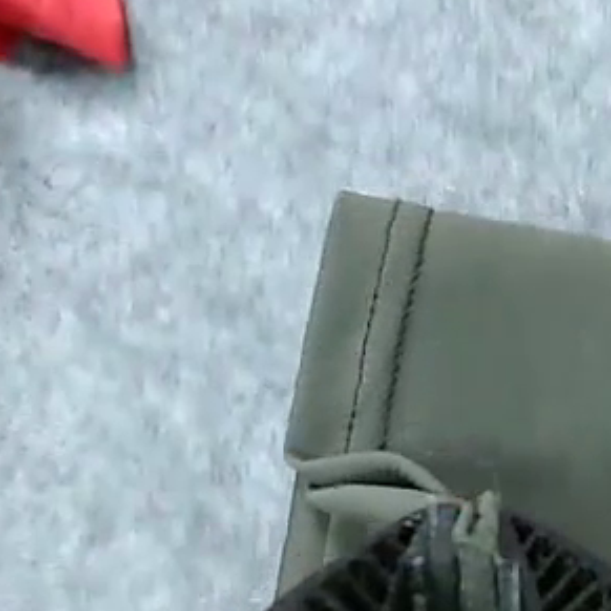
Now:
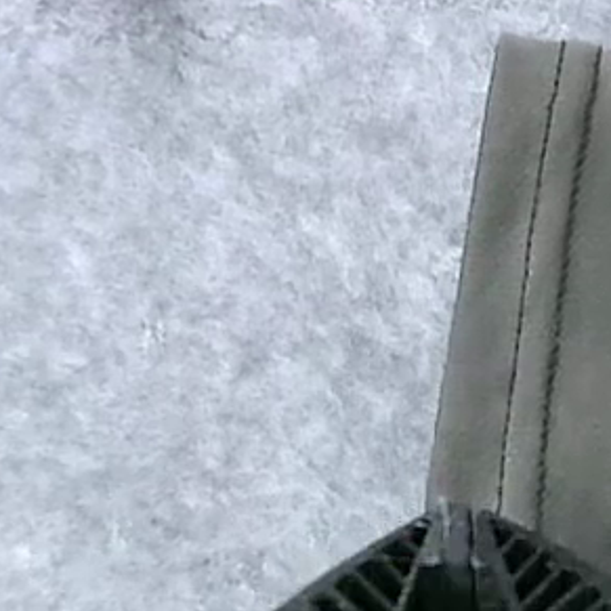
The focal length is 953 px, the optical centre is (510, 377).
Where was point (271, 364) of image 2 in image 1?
[118, 536]
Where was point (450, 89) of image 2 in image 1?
[298, 262]
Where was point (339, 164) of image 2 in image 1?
[186, 335]
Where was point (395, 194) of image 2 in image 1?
[241, 370]
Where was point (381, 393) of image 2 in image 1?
[222, 568]
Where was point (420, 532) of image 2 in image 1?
on the gripper
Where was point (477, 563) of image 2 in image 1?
on the gripper
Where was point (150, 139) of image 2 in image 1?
out of view
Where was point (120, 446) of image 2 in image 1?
out of view
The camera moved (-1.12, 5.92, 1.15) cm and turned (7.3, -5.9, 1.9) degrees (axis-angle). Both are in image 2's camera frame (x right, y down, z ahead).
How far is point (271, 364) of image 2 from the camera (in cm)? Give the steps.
Same point in image 1: (118, 536)
Lens distortion: small
With the camera's turn undone = (118, 536) rotated by (-7.3, 5.9, -1.9) degrees = (226, 667)
Parallax in y = 667 - 364 = 303 px
Pixels from centre = 667 - 377 = 290 px
Depth = (focal length * move down - pixels from centre * move ahead) / parallax = (953 * 5.92 - 290 * 1.15) / 303 = (5641.76 - 333.5) / 303 = 5308.26 / 303 = 17.5 cm
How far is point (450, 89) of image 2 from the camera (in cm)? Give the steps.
Same point in image 1: (298, 262)
Lens distortion: small
With the camera's turn undone = (298, 262) rotated by (-7.3, 5.9, -1.9) degrees = (399, 390)
Parallax in y = 390 - 89 = 301 px
Pixels from centre = 390 - 377 = 13 px
Depth = (focal length * move down - pixels from centre * move ahead) / parallax = (953 * 5.92 - 13 * 1.15) / 301 = (5641.76 - 14.95) / 301 = 5626.81 / 301 = 18.7 cm
